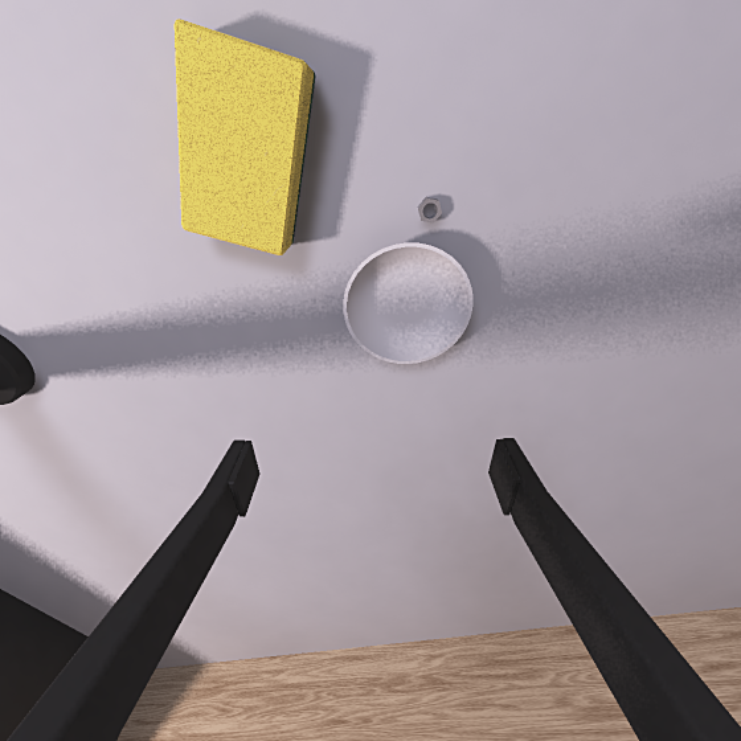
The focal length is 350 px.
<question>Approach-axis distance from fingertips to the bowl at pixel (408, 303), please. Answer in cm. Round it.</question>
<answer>21 centimetres more.</answer>
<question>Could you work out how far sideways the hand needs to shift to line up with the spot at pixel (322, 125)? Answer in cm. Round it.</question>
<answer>Roughly 3 centimetres left.</answer>
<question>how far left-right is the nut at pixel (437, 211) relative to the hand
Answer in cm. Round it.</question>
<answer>Probably 5 centimetres right.</answer>
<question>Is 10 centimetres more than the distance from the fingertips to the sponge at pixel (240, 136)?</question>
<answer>no</answer>
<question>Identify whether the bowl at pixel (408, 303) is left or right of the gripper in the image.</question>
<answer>The answer is right.</answer>
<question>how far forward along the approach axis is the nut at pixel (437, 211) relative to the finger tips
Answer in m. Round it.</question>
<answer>0.20 metres forward.</answer>
